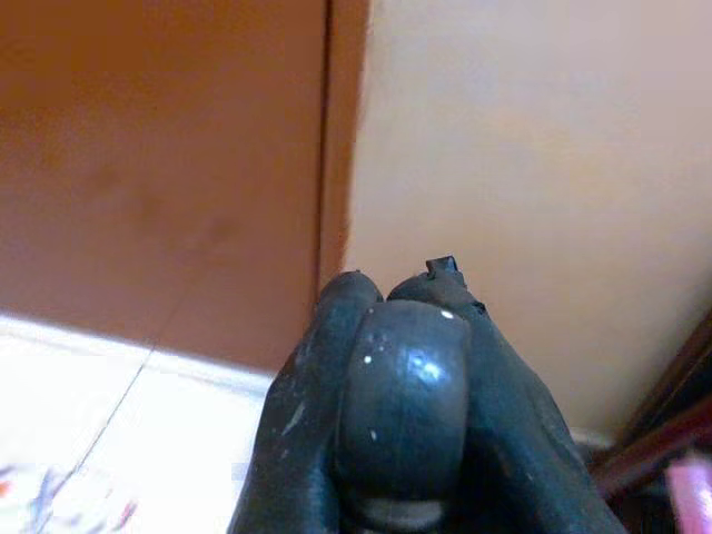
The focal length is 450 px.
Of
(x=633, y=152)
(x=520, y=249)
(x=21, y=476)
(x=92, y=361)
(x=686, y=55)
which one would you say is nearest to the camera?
(x=686, y=55)

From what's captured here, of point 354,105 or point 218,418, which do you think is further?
point 218,418

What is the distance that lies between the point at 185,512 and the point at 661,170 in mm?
846

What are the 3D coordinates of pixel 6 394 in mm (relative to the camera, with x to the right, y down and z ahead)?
(-688, 262, 883)

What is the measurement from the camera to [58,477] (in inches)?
30.60

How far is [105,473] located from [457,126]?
81.7 cm

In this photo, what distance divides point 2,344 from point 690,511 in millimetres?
1206

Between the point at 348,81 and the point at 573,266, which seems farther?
the point at 573,266

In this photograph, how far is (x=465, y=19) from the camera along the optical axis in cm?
39.7

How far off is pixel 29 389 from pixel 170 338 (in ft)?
0.986

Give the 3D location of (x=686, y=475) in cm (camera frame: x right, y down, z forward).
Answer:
(37.4, 24.4, 51.4)

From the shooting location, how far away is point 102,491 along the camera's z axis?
76.8cm

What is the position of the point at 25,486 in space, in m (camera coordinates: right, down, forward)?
(-0.561, 0.381, 0.763)

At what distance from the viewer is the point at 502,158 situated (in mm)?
477

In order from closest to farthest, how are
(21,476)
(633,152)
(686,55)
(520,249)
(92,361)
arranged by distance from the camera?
1. (686,55)
2. (633,152)
3. (520,249)
4. (21,476)
5. (92,361)

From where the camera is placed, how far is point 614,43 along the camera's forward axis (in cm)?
38.6

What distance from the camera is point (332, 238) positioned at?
61.5cm

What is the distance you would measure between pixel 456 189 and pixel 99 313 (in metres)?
0.734

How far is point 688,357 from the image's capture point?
0.536 m

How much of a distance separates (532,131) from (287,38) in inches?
10.21

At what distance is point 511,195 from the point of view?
1.653 feet

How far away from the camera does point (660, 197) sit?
18.54 inches

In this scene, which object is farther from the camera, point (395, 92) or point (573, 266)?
point (573, 266)
